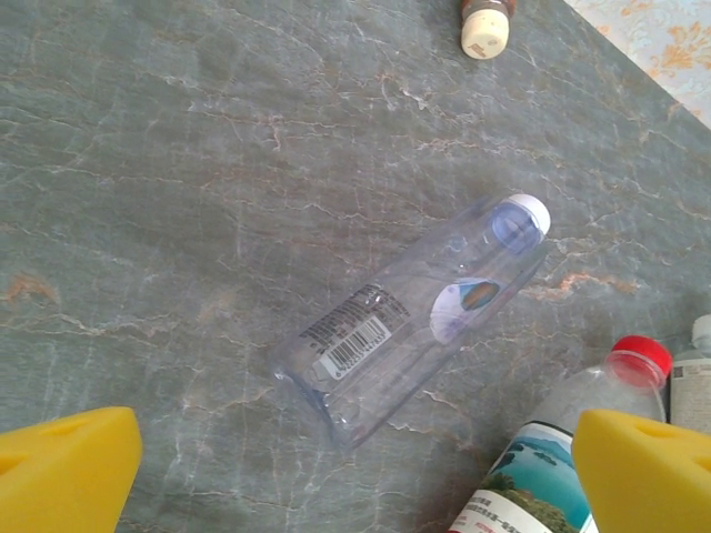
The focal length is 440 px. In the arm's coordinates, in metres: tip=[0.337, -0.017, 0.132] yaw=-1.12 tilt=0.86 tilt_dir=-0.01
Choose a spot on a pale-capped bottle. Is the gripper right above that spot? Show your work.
Pale-capped bottle: pixel (410, 322)
Spot straight below the gripper: (238, 414)
Error right in the picture ≈ 0.059 m
Error up in the picture ≈ 0.037 m
Picture right, in the arm's axes = (cos(yaw), sin(yaw)) = (cos(-1.12), sin(-1.12)) = (0.436, -0.900)
Picture up, in the arm's axes = (-sin(yaw), cos(yaw)) = (0.900, 0.436)
Move = error right · picture right + error up · picture up = 0.059 · (0.436, -0.900) + 0.037 · (0.900, 0.436) = (0.059, -0.037) m
Goal = tip + move = (0.337, -0.017) + (0.059, -0.037) = (0.396, -0.054) m
Distance to move = √(0.059² + (-0.037)²) = 0.070 m
Lined up (within 0.02 m)? 0.070 ≥ 0.02, so no
